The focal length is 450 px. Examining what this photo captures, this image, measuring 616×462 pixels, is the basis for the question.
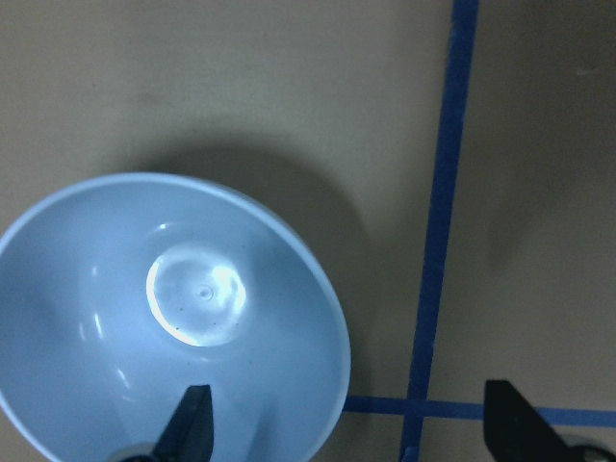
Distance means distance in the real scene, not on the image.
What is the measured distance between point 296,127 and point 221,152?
0.035 m

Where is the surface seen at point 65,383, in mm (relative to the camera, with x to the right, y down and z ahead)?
(-105, 65, 189)

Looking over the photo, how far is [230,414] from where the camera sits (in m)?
0.209

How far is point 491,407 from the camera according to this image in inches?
5.15

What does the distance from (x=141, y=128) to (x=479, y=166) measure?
14.7 cm

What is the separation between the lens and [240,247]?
0.641 feet

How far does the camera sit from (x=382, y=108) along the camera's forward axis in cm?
18.9

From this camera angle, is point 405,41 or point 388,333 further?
point 388,333

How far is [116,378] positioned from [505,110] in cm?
20.7

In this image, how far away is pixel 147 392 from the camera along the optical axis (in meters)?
0.210

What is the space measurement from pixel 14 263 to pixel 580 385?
259 millimetres

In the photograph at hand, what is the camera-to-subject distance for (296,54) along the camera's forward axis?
7.24 inches

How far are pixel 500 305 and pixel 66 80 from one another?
219mm

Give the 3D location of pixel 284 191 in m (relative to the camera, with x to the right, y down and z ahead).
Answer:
(-0.014, -0.017, 0.202)

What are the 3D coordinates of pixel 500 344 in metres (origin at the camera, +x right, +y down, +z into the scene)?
(0.091, 0.056, 0.220)

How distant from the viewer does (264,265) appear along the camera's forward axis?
0.196 meters

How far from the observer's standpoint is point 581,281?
20.8 cm

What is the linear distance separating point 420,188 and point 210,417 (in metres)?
0.125

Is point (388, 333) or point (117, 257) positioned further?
point (388, 333)

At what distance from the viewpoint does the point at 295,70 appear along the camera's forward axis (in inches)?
7.32
